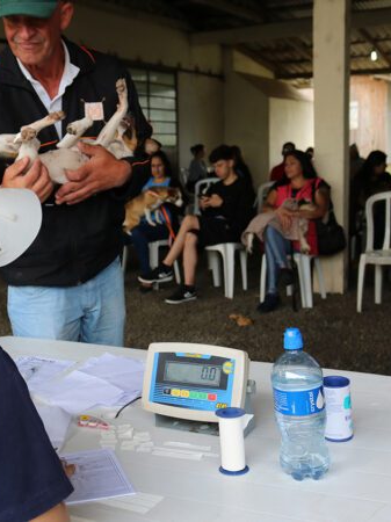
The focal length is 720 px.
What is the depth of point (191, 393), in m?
1.42
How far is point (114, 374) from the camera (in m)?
1.76
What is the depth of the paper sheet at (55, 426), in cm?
145.5
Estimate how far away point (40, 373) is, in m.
1.81
